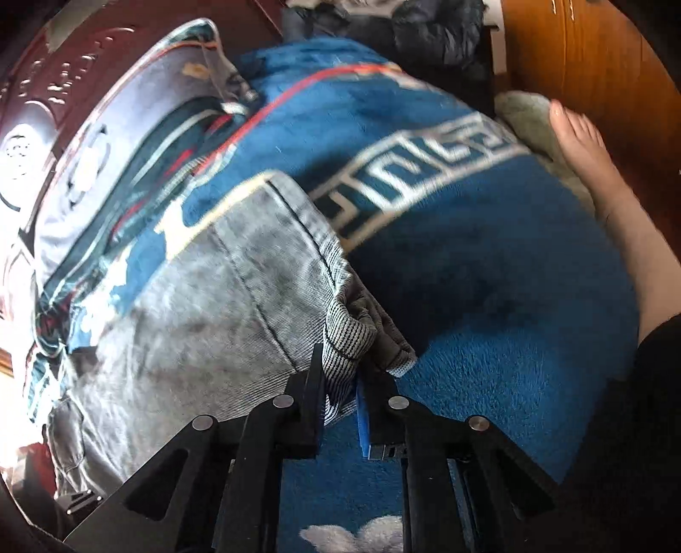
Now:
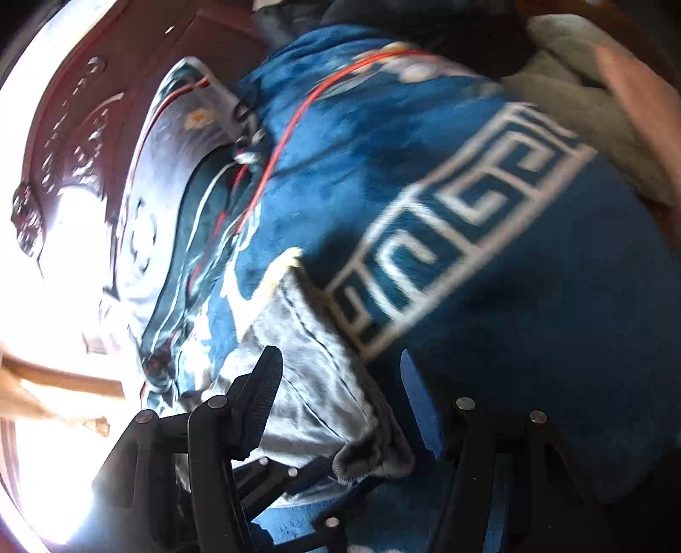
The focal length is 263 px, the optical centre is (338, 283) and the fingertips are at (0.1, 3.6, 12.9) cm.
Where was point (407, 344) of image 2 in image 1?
[397, 228]
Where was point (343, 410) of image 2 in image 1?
[307, 305]
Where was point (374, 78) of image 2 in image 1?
[376, 76]
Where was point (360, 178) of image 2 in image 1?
[355, 125]
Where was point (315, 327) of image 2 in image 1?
[303, 205]
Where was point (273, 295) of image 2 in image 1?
[254, 189]
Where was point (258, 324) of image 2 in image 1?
[224, 220]
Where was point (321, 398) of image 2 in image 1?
[280, 296]
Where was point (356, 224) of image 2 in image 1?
[348, 151]
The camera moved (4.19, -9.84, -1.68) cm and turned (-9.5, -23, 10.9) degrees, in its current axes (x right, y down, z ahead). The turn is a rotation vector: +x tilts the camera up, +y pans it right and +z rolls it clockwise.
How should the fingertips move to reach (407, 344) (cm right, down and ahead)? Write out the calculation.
Same point in image 1: (397, 228)
Lens distortion: small
With the camera's turn undone = (397, 228) rotated by (9.5, 23, -10.9) degrees = (514, 139)
Shift in y = 139 - 344 = -205 px
Pixels from centre = 139 - 283 = -144 px
Depth = (focal length * move down - pixels from centre * move ahead) / shift = (263 * (-9.84) - (-144) * (-1.68)) / (-205) = (-2587.92 - 241.92) / (-205) = -2829.84 / (-205) = 13.8 cm
Right of the camera ~ 3.8 cm
Down from the camera ~ 3.3 cm
Offset = (right, down, depth) - fingertips = (3.8, 3.3, 13.8) - (0.1, 3.6, 12.9) = (3.7, -0.3, 0.9) cm
Between the fingers? maybe
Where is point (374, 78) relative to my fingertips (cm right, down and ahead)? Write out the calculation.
Same point in image 1: (376, 76)
Lens distortion: too large to triangulate
Depth by eye ~ 18.3 cm
Right of the camera ~ 3.3 cm
Down from the camera ~ -18.8 cm
Offset = (right, down, depth) - fingertips = (3.3, -18.8, 18.3) - (0.1, 3.6, 12.9) = (3.2, -22.4, 5.4) cm
Between the fingers? no
